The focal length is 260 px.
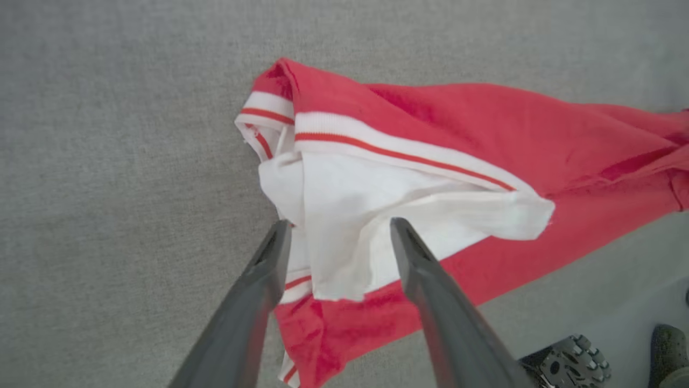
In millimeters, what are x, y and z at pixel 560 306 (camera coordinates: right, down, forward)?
(177, 101, 209)

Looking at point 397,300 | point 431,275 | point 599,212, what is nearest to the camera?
point 431,275

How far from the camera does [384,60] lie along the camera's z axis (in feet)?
0.588

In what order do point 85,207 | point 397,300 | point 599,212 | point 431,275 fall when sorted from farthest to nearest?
point 599,212, point 397,300, point 85,207, point 431,275

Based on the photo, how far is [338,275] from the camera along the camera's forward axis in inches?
5.77

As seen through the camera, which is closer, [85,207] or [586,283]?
[85,207]

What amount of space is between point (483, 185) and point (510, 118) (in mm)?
56

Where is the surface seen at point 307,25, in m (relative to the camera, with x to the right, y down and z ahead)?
(-0.022, -0.097, 0.159)

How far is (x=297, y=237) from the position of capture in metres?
0.143

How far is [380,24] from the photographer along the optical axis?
181 millimetres

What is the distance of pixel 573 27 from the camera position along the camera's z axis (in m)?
0.219

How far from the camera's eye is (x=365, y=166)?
148 millimetres

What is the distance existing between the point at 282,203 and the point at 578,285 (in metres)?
0.251

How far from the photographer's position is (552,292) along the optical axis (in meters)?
0.207

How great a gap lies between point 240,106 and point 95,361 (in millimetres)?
161

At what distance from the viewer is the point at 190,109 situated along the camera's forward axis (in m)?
0.141

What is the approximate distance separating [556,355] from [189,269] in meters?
0.619

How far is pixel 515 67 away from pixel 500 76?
1.7 cm

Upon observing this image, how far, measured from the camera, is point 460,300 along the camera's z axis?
0.066 m

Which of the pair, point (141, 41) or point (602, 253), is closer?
point (141, 41)

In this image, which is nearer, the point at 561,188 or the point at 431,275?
the point at 431,275

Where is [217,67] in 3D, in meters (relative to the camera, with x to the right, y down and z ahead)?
(-0.070, -0.065, 0.145)

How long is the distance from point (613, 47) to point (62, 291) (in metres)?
0.444
